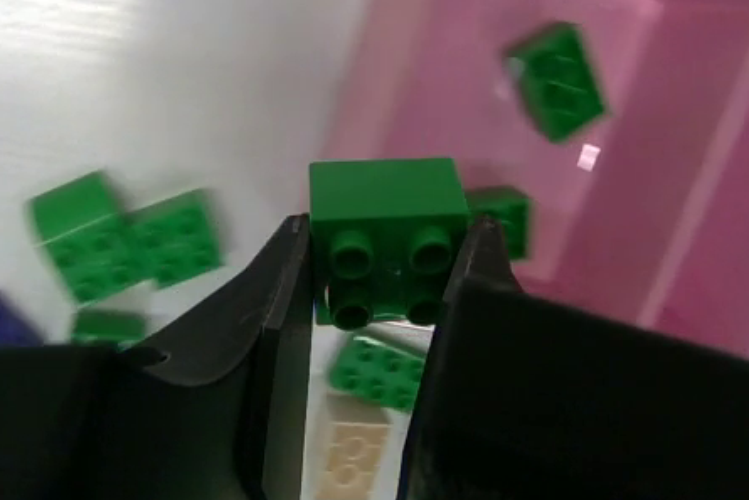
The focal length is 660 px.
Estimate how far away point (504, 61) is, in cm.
31.3
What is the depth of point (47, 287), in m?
0.282
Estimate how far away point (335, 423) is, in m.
0.318
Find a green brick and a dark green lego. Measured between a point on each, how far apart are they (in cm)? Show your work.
Green brick: at (81, 226), depth ≈ 26.1 cm
Dark green lego: at (372, 369), depth ≈ 32.9 cm
Offset across the image ≈ 13.9 cm
Depth offset = 32.9 - 26.1 = 6.8 cm
Straight-line distance = √(offset across the image² + depth offset²) = √(13.9² + 6.8²) = 15.5 cm
